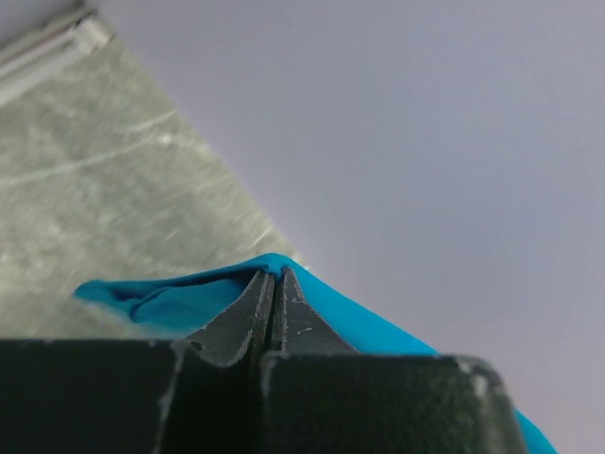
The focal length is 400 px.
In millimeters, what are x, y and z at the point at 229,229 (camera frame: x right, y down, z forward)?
(-109, 4, 587)

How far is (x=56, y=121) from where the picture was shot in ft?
1.443

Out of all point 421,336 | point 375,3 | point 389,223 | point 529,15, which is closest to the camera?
point 529,15

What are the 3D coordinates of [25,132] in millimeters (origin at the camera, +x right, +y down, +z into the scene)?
(-299, -102, 417)

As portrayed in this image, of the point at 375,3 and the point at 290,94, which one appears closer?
the point at 375,3

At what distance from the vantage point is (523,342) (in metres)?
0.584

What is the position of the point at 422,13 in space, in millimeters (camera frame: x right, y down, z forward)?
(102, -181, 334)

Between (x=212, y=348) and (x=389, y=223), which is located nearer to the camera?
(x=212, y=348)

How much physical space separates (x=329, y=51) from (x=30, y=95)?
0.329 metres

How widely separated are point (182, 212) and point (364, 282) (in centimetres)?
31.3

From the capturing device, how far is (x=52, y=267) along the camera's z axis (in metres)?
0.417

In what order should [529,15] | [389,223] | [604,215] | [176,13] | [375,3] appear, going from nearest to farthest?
[529,15] → [375,3] → [604,215] → [176,13] → [389,223]

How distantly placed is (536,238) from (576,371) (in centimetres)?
27.5

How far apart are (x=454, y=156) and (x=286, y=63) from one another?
20.5cm

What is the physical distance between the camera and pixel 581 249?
430mm

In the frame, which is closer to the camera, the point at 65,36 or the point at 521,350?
the point at 65,36

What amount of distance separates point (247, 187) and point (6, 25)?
339 mm

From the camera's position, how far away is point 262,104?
0.482 meters

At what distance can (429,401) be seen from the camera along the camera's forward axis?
0.102ft

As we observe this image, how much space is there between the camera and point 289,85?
0.446 meters

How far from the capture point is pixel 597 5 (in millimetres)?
283

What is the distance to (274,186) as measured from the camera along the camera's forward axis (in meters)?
0.580

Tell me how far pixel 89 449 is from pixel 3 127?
493 mm
